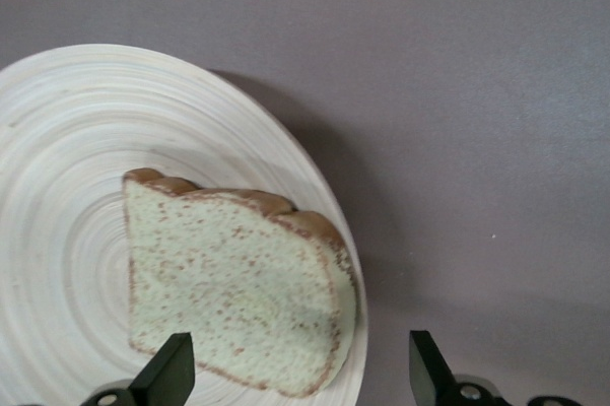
[request] Sliding the plate at (x=91, y=113) straight sideways out of the frame, which way is the shorter trip, right or left?
[reply] left
[request] Turned upside down by a half turn, would the image show the plate at (x=91, y=113) in its left half?
[reply] no
